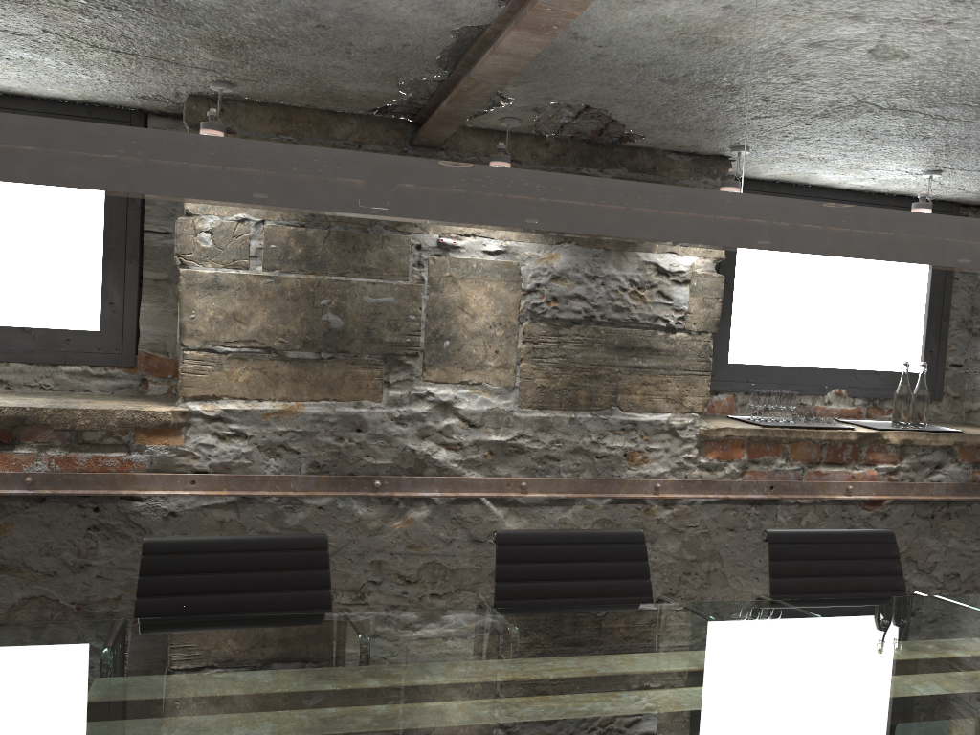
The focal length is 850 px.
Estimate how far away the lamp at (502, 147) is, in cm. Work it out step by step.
Edge pixels: (510, 116), (499, 166)
Real span ≈ 18.1 cm
Span in pixels = √((510 - 499)² + (166 - 116)²) = 51 px
Depth = focal length × real span / span in pixels = 850 × 18.1 / 51 = 301.7 cm
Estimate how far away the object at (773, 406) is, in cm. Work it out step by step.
Edge pixels: (749, 406), (797, 406)
Real span ≈ 21.0 cm
Span in pixels = 797 - 749 = 48 px
Depth = focal length × real span / span in pixels = 850 × 21.0 / 48 = 371.9 cm
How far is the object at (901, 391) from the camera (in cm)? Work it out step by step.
Edge pixels: (907, 361), (899, 429)
Real span ≈ 30.1 cm
Span in pixels = √((907 - 899)² + (429 - 361)²) = 68 px
Depth = focal length × real span / span in pixels = 850 × 30.1 / 68 = 376.2 cm
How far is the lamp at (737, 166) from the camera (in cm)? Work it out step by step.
Edge pixels: (739, 144), (731, 192)
Real span ≈ 18.6 cm
Span in pixels = √((739 - 731)² + (192 - 144)²) = 49 px
Depth = focal length × real span / span in pixels = 850 × 18.6 / 49 = 322.7 cm
